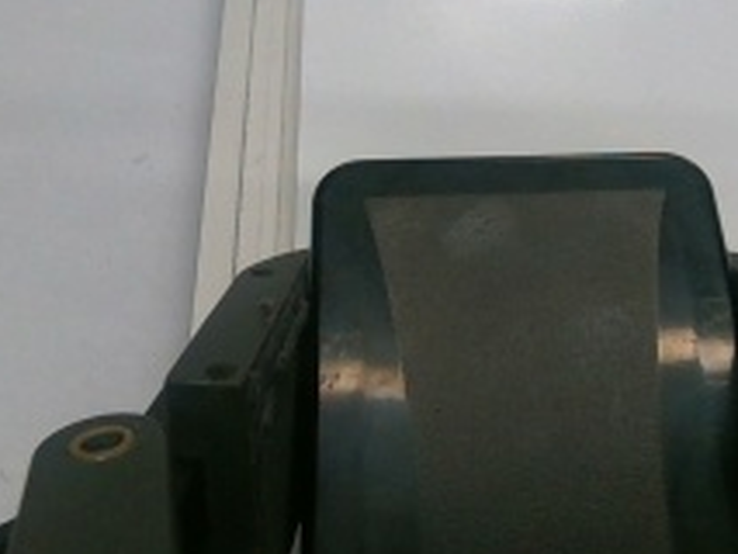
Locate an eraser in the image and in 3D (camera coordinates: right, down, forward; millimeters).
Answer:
(514, 455), at (15, 19, 78)

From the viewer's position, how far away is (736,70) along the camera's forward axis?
0.170m

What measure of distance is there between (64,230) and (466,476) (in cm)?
10.8

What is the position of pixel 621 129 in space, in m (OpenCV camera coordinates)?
(0.056, -0.032, 0.161)

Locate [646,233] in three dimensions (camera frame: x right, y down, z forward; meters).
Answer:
(0.034, -0.005, 0.091)

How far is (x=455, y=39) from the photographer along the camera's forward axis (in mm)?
172

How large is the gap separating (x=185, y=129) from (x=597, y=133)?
3.51 inches

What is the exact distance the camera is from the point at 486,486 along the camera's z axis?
0.076 m

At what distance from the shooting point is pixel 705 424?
7.9 centimetres

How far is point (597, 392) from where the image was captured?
81mm

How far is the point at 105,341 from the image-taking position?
0.143m

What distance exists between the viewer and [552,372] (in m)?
0.082

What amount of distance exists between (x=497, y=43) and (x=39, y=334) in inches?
4.49

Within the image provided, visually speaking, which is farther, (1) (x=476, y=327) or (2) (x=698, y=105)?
(2) (x=698, y=105)

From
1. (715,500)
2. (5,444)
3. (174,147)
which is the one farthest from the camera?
(174,147)

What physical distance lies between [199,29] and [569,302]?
0.422 ft

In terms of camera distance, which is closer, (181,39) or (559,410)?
(559,410)

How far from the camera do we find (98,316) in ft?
0.477
